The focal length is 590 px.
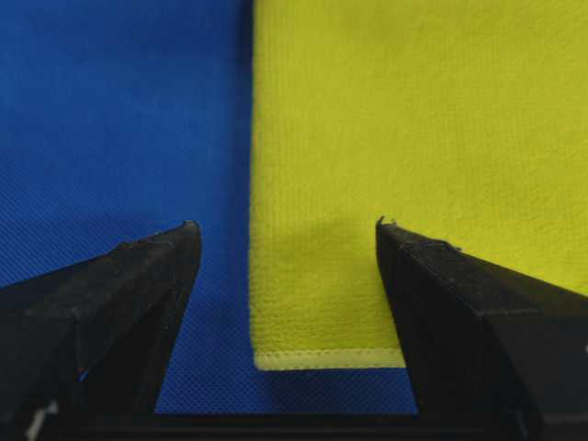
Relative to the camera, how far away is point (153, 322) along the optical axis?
5.37 inches

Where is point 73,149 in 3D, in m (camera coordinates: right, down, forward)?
(-0.064, -0.020, 0.177)

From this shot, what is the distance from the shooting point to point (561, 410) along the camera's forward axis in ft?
0.280

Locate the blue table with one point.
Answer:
[111,118]

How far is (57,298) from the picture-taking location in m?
0.100

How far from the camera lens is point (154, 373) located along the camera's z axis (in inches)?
5.17

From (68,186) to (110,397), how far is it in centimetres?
7.5

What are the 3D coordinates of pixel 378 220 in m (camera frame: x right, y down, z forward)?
(0.026, 0.001, 0.161)

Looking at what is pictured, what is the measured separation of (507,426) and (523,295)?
25mm

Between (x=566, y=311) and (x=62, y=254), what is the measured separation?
0.136 m

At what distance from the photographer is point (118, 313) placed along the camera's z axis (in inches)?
4.18

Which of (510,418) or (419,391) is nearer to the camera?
(510,418)

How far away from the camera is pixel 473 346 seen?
97 mm

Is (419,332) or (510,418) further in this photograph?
(419,332)

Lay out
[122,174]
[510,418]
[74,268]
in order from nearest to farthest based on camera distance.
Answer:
[510,418] → [74,268] → [122,174]

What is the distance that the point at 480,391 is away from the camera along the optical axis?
0.312ft

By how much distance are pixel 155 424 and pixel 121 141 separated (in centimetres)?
10.7

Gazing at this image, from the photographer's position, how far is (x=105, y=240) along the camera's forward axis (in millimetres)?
173
